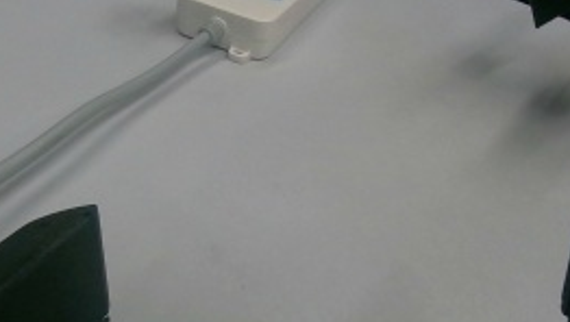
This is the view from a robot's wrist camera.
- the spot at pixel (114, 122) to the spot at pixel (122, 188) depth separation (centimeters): 3.5
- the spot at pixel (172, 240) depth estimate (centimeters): 19.8
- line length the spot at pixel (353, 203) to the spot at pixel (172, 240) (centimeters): 9.0
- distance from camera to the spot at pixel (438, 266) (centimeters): 21.3
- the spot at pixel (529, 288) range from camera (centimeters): 21.3
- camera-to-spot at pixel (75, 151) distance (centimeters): 22.9
